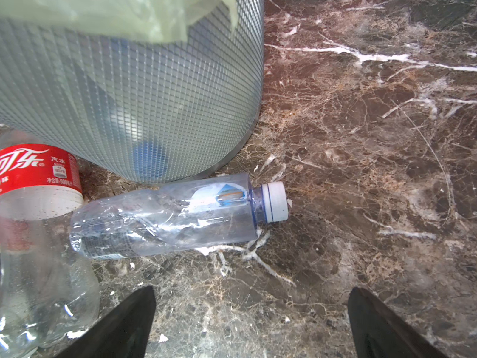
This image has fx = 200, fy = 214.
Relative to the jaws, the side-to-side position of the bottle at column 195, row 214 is 4.0 cm to the left.
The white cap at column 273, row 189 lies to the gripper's right.
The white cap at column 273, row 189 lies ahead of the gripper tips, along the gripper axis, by 8.2 cm.
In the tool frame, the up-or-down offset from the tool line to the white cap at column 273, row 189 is 1.1 cm up.
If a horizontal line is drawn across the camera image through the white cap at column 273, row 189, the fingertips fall below it.
